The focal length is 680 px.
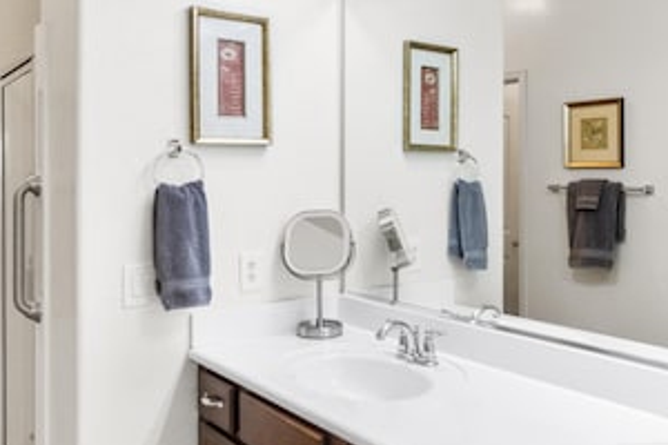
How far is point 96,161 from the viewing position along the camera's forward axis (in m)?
1.85

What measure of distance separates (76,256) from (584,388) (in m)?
1.31

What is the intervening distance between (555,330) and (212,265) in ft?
3.27

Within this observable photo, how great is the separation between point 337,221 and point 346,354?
0.47 m

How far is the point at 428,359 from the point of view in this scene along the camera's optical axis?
178 centimetres

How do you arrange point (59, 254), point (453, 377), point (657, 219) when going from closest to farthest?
point (657, 219)
point (453, 377)
point (59, 254)

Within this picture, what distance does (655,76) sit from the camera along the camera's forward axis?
1.39 metres

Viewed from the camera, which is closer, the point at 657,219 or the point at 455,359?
the point at 657,219

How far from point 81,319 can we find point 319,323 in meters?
0.67

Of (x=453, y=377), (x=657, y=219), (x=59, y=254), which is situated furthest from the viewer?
(x=59, y=254)

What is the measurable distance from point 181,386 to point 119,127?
2.47 ft

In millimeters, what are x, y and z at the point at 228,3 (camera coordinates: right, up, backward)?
(-313, 660, -2045)

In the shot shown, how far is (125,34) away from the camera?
1877 mm

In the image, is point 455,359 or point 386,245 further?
point 386,245

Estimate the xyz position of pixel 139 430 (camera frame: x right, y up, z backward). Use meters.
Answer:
(-0.53, -0.57, -1.97)

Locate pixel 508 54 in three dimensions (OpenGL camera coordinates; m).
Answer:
(0.45, 0.43, -1.69)

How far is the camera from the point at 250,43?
207 cm

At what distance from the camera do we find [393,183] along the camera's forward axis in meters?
2.14

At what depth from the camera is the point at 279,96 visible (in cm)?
216

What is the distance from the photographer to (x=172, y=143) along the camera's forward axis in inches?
77.2

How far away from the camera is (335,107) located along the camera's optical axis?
7.45 ft

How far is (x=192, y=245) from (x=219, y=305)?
0.86ft

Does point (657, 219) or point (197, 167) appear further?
point (197, 167)
